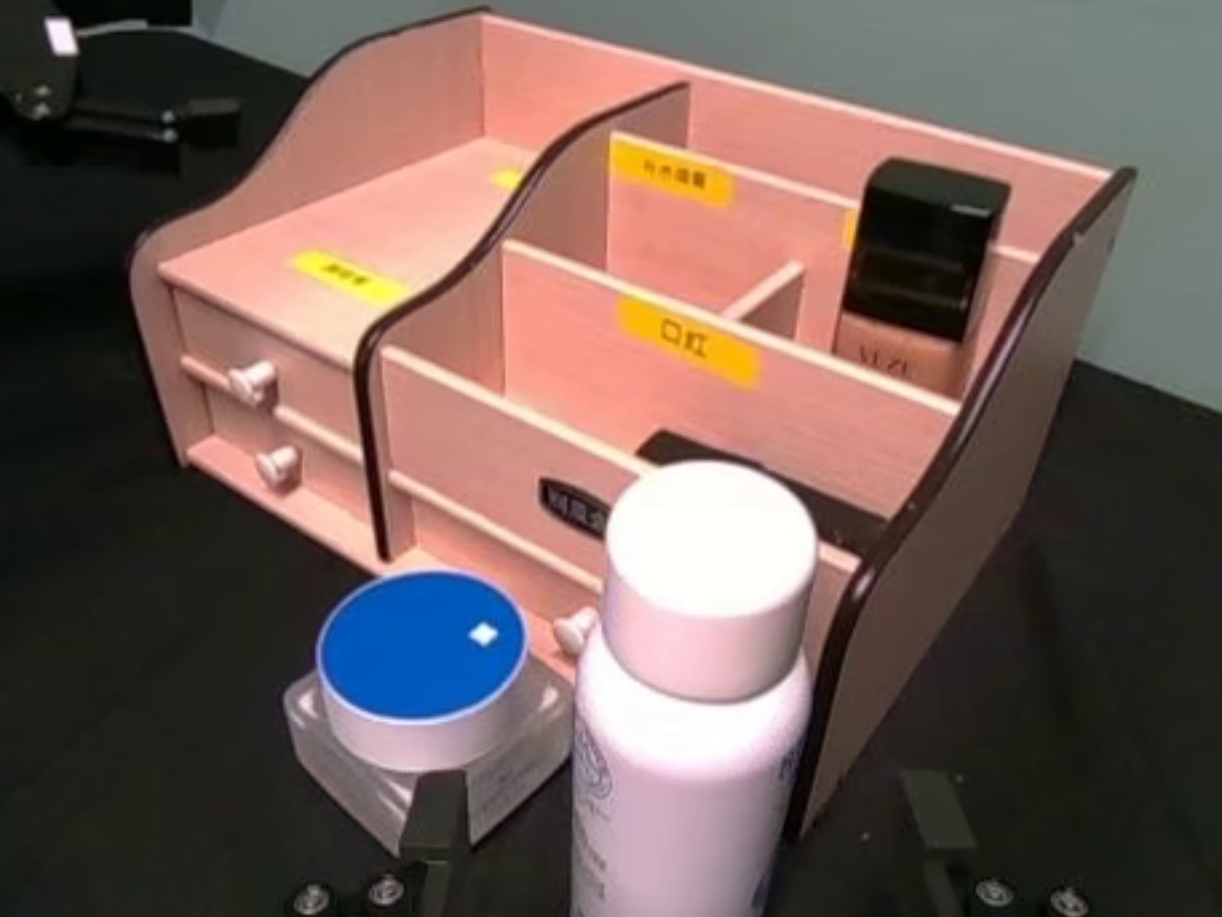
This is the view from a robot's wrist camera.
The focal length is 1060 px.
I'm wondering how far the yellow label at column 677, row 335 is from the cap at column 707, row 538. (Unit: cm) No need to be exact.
16 cm
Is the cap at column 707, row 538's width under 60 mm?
Yes
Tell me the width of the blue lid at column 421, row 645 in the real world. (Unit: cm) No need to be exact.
5 cm
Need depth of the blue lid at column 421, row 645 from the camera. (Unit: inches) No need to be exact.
11 in
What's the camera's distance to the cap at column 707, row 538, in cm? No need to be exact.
17 cm
